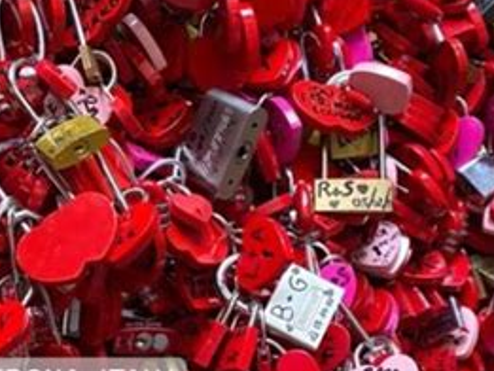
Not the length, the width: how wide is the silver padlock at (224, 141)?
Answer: 3.3 cm
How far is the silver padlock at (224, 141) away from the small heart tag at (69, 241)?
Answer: 13.3 cm
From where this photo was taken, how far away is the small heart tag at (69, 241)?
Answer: 88.1 cm
